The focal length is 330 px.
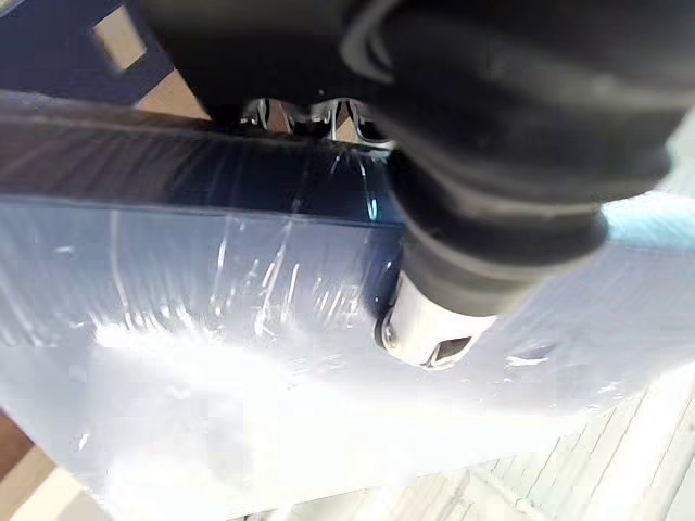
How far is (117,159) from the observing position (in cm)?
7.2

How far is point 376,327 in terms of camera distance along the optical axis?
10.2cm

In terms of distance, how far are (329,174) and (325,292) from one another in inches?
1.21

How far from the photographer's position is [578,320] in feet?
0.403

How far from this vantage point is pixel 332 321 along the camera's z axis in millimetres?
98

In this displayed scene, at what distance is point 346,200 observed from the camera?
0.078 meters

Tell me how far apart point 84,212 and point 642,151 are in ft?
0.317

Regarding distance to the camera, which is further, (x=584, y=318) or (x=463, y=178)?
(x=584, y=318)

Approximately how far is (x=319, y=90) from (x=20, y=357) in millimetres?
107

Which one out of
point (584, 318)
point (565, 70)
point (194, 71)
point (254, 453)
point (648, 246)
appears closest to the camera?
point (565, 70)

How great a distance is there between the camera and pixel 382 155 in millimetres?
86

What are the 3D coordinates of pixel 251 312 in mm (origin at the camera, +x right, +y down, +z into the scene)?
(-29, 11, 90)

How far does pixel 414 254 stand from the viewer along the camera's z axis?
7.4 centimetres

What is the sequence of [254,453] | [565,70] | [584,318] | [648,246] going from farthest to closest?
[254,453] > [584,318] > [648,246] > [565,70]

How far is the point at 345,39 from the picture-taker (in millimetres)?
49

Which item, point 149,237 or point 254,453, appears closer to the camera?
point 149,237

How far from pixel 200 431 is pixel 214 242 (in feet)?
0.334

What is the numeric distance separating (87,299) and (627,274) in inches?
6.10

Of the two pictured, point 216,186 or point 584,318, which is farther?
point 584,318

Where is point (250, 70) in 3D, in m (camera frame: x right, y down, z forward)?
(-0.020, -0.037, 0.061)

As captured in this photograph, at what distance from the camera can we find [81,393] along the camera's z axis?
0.344 feet

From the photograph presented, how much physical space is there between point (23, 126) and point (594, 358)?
21.2 centimetres

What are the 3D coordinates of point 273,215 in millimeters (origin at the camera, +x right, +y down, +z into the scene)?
(-19, -12, 72)
